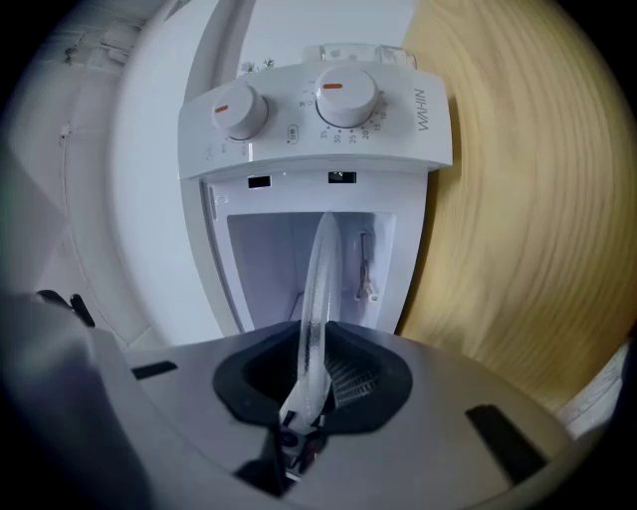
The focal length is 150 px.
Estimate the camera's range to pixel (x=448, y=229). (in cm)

11.0 cm.

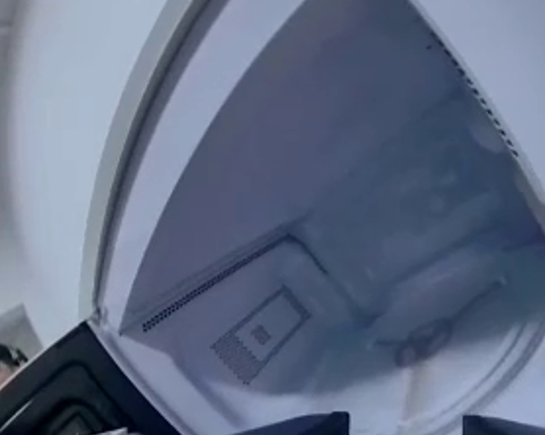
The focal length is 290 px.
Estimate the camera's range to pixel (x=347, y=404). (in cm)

23.0 cm.

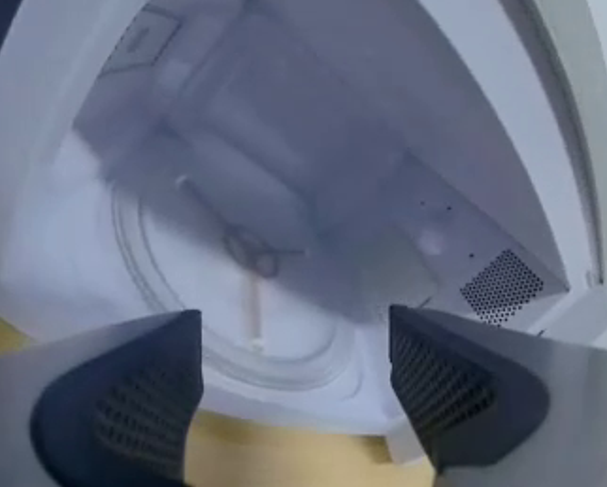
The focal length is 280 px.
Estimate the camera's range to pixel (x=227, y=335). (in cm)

17.8 cm.

